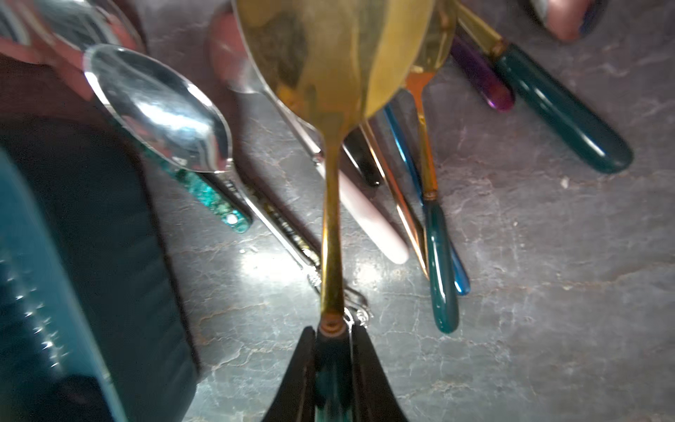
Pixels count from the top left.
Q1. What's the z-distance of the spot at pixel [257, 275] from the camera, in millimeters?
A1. 173 millimeters

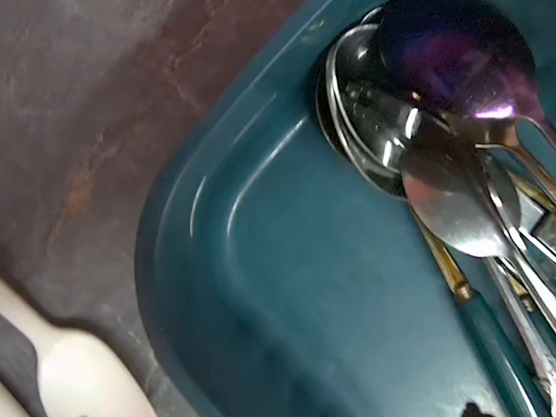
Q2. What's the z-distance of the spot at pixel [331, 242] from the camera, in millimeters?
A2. 214 millimeters

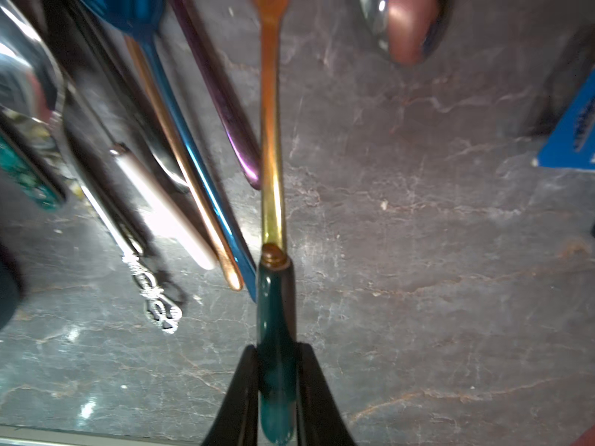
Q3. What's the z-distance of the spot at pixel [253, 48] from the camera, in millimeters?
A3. 115 millimeters

